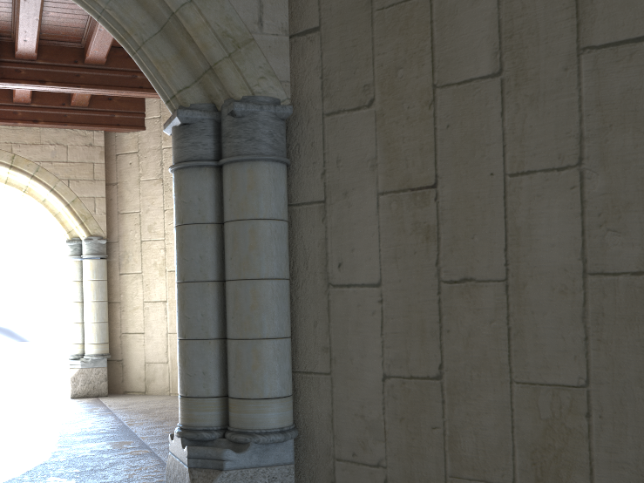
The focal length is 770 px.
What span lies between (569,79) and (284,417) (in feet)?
5.14

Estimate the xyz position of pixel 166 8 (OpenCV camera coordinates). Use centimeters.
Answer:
(-60, -89, 303)

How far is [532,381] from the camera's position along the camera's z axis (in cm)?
250

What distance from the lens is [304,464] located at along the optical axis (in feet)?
10.1

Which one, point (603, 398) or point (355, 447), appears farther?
point (355, 447)

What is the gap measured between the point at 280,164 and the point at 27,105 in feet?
19.6

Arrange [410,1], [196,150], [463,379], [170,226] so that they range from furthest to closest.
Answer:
[170,226]
[196,150]
[410,1]
[463,379]

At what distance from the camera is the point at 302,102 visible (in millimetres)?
3172

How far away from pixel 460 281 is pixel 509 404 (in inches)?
17.5

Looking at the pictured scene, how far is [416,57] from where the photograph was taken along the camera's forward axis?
9.34 feet

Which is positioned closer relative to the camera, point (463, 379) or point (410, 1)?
point (463, 379)

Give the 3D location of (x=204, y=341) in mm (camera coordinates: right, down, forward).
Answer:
(-470, 398, 3042)

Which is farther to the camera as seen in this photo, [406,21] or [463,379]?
[406,21]

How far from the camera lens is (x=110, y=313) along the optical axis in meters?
8.63

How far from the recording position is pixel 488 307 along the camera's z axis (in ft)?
8.58

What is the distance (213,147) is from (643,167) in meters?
1.58

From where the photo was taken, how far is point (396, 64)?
2.90 metres

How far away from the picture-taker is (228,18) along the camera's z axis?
305 centimetres

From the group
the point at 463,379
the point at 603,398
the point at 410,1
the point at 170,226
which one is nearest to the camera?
the point at 603,398

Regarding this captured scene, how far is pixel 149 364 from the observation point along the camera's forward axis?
27.5 ft

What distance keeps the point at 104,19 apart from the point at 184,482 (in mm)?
1857

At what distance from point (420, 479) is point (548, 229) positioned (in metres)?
0.99

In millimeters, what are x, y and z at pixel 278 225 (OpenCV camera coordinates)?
(-172, -62, 3036)
